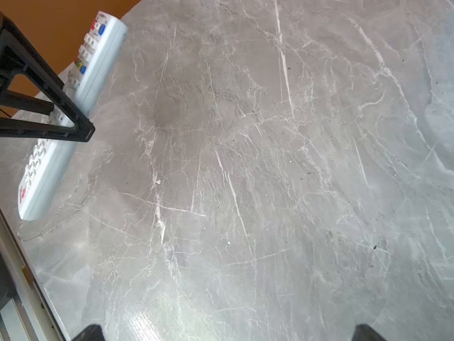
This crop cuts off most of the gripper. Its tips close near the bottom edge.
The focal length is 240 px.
Measured along the approach axis, the fingertips are short of the remote by 154 mm.
In my own camera frame, to point at the remote I have to go up.
The left/right gap between the gripper fingers and the remote measures 110 mm left.
